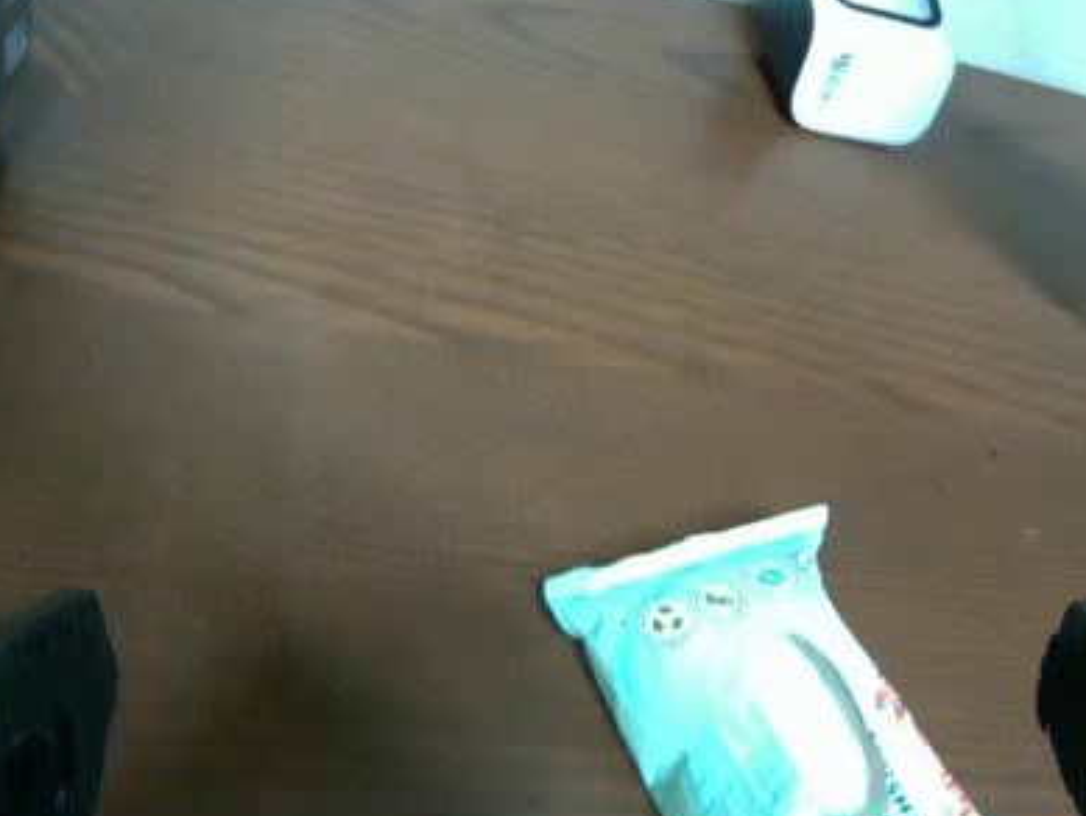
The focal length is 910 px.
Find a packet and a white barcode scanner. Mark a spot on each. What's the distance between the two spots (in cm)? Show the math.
Packet: at (777, 741), depth ≈ 20.5 cm
White barcode scanner: at (858, 51), depth ≈ 46.0 cm
Gap in the image plane ≈ 25.3 cm
Depth gap = 46.0 - 20.5 = 25.5 cm
Distance = √(gap in the image plane² + depth gap²) = √(25.3² + 25.5²) = 35.9 cm
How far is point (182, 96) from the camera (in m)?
0.36
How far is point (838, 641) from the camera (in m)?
0.23
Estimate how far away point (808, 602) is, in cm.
23.7
